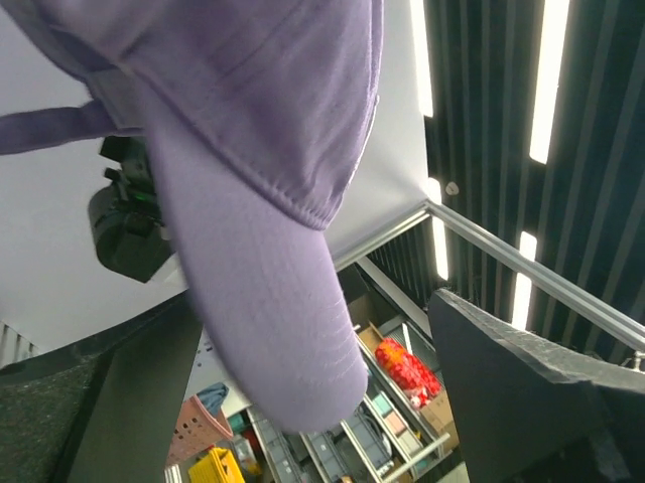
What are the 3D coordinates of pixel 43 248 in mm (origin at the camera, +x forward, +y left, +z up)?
(670, 487, -1)

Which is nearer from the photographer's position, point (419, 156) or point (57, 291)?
point (57, 291)

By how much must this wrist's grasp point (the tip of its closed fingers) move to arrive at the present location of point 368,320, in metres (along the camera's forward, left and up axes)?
(4.807, -0.550, -0.907)

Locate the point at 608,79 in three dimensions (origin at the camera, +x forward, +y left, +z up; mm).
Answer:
(1816, -1330, 787)

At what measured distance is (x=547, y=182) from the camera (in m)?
2.445

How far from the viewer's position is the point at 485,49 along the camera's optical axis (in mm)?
2228

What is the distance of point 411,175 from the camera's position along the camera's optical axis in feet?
3.219

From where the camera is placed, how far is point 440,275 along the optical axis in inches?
159.93

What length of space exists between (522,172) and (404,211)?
6.407 ft

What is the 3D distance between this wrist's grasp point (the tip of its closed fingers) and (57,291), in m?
0.757

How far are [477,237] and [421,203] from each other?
170mm

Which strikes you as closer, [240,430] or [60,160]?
[60,160]

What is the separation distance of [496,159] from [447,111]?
1.654ft

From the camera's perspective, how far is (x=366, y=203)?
95.4cm

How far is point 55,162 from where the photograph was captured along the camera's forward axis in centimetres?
61.4

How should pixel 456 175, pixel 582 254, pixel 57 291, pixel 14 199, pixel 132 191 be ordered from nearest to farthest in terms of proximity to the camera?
pixel 132 191 → pixel 14 199 → pixel 57 291 → pixel 582 254 → pixel 456 175

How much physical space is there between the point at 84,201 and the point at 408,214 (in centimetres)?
73.8

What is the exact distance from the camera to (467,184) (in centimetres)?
320.7

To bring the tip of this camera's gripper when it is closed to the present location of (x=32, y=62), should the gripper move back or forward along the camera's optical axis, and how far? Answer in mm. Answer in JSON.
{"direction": "forward", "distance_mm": 391}

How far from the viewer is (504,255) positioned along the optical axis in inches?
38.55

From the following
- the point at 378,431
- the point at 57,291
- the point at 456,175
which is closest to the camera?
the point at 57,291

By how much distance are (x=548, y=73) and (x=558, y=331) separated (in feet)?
6.999

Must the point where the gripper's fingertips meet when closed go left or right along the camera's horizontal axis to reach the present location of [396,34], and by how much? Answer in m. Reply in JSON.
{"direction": "right", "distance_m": 0.142}

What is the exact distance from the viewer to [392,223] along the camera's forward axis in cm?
102.7

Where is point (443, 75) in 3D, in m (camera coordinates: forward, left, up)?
(2.652, -0.810, 1.171)

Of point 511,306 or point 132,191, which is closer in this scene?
point 132,191

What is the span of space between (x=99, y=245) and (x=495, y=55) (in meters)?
2.476
